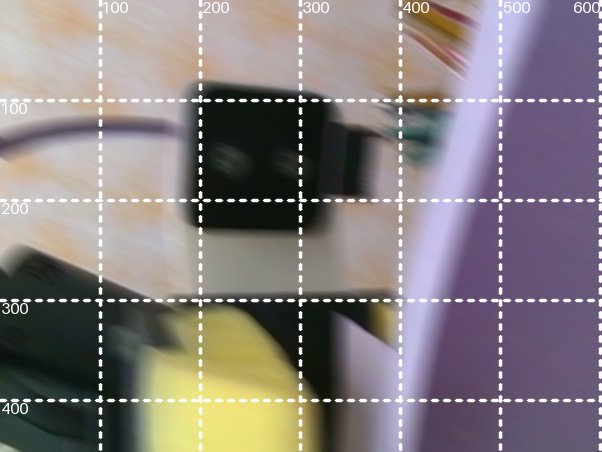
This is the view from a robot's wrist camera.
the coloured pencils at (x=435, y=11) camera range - 38 centimetres
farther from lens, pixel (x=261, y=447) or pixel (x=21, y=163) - pixel (x=21, y=163)
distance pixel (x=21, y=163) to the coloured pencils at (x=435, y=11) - 44 centimetres
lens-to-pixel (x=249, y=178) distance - 20 centimetres
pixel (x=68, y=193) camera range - 66 centimetres
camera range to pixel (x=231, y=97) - 19 centimetres
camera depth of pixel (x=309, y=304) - 19 centimetres
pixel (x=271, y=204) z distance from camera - 20 centimetres
